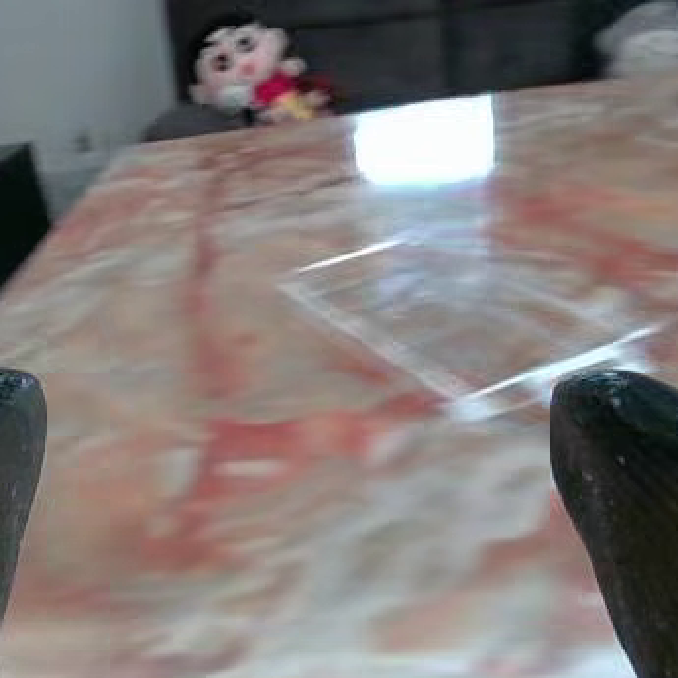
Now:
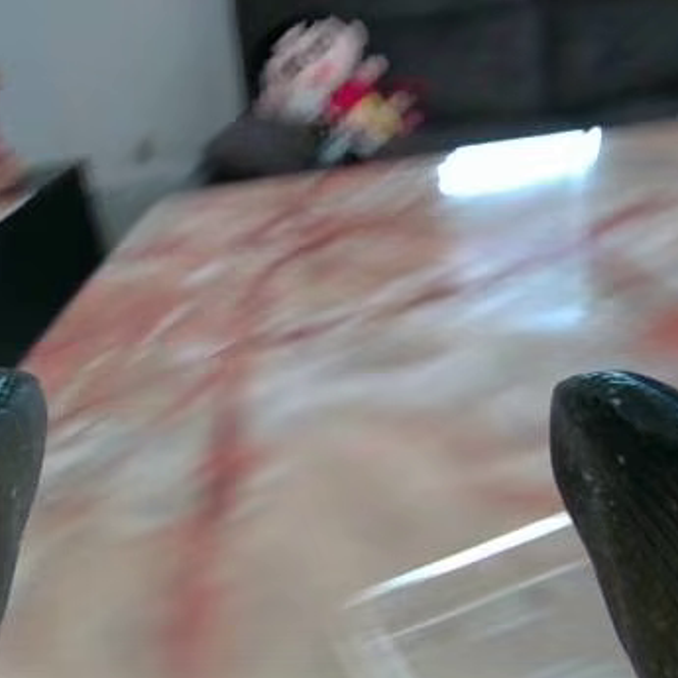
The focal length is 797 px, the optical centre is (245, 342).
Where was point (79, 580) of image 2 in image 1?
[113, 347]
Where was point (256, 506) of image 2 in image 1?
[225, 308]
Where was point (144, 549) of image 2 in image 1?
[154, 331]
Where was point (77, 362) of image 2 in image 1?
[77, 256]
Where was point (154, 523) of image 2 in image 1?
[158, 321]
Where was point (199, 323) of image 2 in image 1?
[168, 229]
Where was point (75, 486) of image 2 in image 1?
[97, 311]
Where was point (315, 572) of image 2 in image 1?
[266, 330]
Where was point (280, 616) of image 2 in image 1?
[246, 346]
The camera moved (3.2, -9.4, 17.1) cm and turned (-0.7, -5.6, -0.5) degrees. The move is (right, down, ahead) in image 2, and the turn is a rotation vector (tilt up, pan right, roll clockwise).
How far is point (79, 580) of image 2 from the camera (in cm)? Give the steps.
Same point in image 1: (113, 347)
Lens distortion: small
With the camera's turn undone = (113, 347) rotated by (0.7, 5.6, 0.5) degrees = (192, 336)
Parallax in y = 336 − 580 = -244 px
Pixels from centre = 336 − 342 = -6 px
Depth = (focal length × move down − pixels from centre × move ahead) / parallax = (797 × (-9.4) − (-6) × 17.1) / (-244) = (-7491.8 − (-102.6)) / (-244) = -7389.2 / (-244) = 30.3 cm
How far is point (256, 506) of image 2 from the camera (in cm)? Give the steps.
Same point in image 1: (225, 308)
Lens distortion: small
With the camera's turn undone = (225, 308) rotated by (0.7, 5.6, 0.5) degrees = (303, 298)
Parallax in y = 298 − 506 = -208 px
Pixels from centre = 298 − 342 = -44 px
Depth = (focal length × move down − pixels from centre × move ahead) / parallax = (797 × (-9.4) − (-44) × 17.1) / (-208) = (-7491.8 − (-752.4)) / (-208) = -6739.4 / (-208) = 32.4 cm
